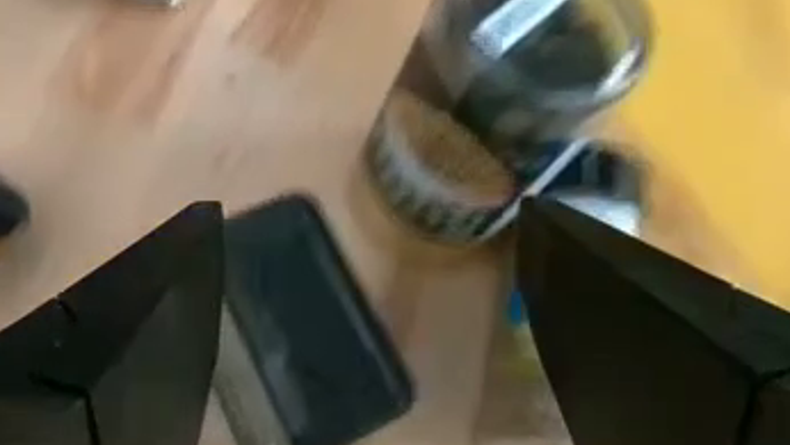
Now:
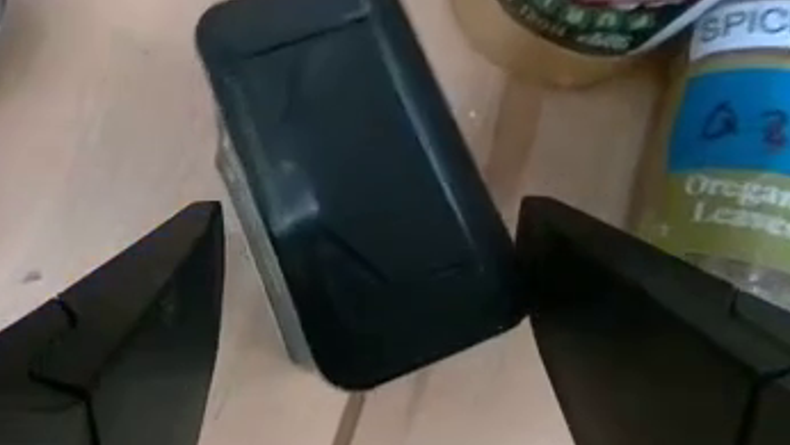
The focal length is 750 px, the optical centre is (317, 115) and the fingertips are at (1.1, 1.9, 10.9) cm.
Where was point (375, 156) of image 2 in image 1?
[320, 318]
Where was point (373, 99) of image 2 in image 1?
[316, 282]
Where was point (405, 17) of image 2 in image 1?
[324, 223]
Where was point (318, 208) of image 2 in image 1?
[291, 351]
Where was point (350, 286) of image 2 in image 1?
[312, 395]
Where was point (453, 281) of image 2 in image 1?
[371, 395]
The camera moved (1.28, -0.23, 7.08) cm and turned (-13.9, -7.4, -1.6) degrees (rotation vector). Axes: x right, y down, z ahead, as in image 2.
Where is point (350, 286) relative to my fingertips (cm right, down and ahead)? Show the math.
In image 1: (312, 395)
Lens distortion: small
Without the rotation = (312, 395) rotated by (13.9, 7.4, 1.6) degrees = (402, 203)
Shift in y = 203 - 286 = -83 px
Pixels from centre = 203 - 115 = 88 px
Depth = (focal length * move down - pixels from centre * move ahead) / shift = (750 * (-0.23) - 88 * 7.08) / (-83) = (-172.5 - 623.04) / (-83) = -795.54 / (-83) = 9.6 cm
Right of the camera = (x - centre x) * depth / focal length = (350 - 317) * 9.6 / 750 = 0.4 cm
Down from the camera = (y - centre y) * depth / focal length = (286 - 115) * 9.6 / 750 = 2.2 cm
From the fingertips = (right, down, depth) - fingertips = (0.4, 2.2, 9.6) - (1.1, 1.9, 10.9) = (-0.7, 0.3, -1.3) cm
Is that point where the fingertips would close? yes
